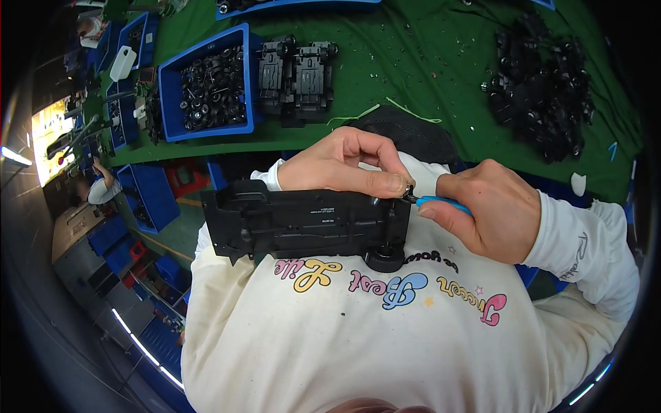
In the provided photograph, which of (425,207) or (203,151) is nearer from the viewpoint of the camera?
(425,207)

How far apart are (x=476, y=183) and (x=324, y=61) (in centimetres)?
48.8

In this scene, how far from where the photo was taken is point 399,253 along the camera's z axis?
7.87 inches

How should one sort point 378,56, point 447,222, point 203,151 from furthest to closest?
point 203,151, point 378,56, point 447,222

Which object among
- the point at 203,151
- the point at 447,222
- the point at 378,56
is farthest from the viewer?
the point at 203,151

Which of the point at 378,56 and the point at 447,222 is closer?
the point at 447,222

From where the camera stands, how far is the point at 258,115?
57.2 centimetres

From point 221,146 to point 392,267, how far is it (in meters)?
0.789

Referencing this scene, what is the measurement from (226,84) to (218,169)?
0.665m

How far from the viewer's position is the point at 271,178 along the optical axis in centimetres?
19.4

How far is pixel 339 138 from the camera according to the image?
0.636 feet

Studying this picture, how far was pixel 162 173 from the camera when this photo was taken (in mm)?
1454

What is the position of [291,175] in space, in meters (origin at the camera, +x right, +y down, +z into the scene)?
(-0.031, -0.023, 0.182)

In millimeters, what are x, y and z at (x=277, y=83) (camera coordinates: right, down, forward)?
(-128, -308, 480)

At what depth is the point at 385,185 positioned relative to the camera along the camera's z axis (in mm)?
161

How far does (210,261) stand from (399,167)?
25.7 centimetres

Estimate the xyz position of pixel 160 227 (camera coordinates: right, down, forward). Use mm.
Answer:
(-1424, 218, 1404)

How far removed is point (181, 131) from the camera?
709 millimetres

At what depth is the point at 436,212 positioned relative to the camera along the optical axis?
14.7 cm

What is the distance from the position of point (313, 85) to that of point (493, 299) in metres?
0.568

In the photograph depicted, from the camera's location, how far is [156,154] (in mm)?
921

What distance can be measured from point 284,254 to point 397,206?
114 mm
